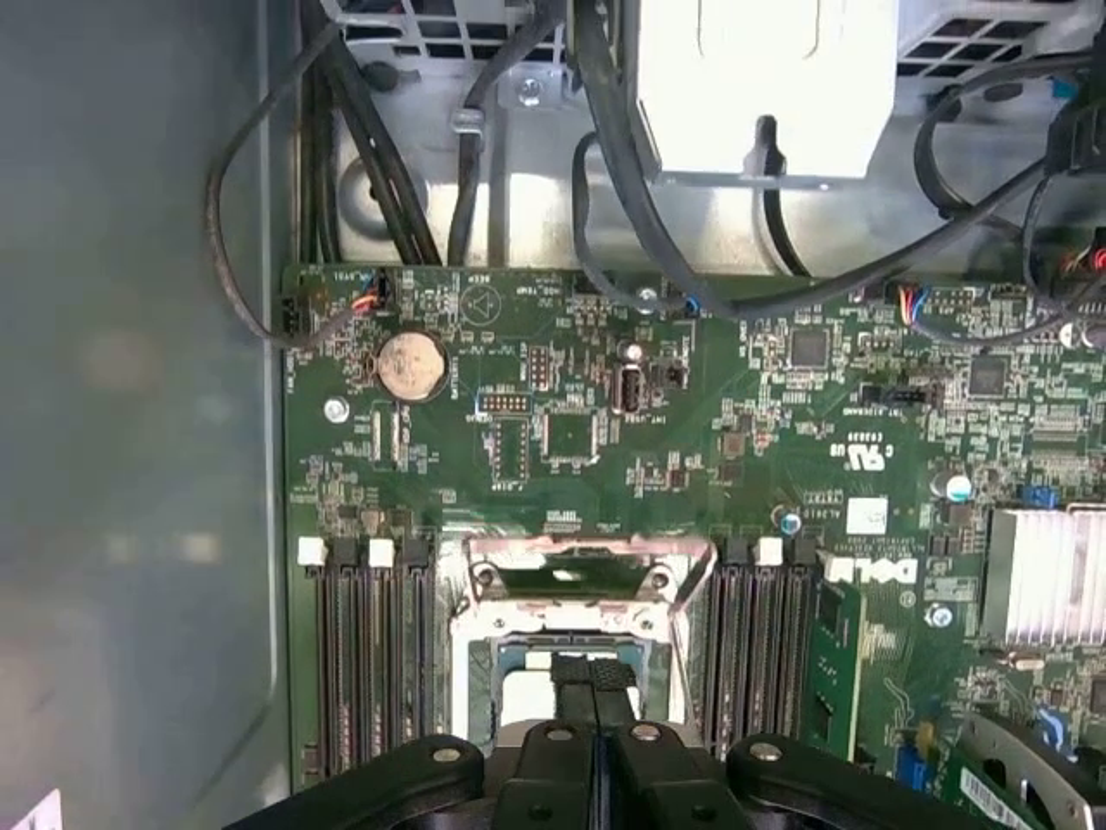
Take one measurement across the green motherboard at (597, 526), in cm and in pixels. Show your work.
Actual size ≈ 22.8 cm
Opposite edges: (285, 524), (989, 530)
Apparent size = √((989 - 285)² + (530 - 524)²) = 704 px
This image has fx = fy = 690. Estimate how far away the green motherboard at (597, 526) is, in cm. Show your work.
Depth = focal length × actual size / apparent size = 690 × 22.8 / 704 = 22.3 cm
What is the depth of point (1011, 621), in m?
0.216
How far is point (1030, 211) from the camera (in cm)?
20.2
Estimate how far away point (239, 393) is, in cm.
18.8
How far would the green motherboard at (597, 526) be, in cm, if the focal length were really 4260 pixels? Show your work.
Depth = focal length × actual size / apparent size = 4260 × 22.8 / 704 = 138.0 cm
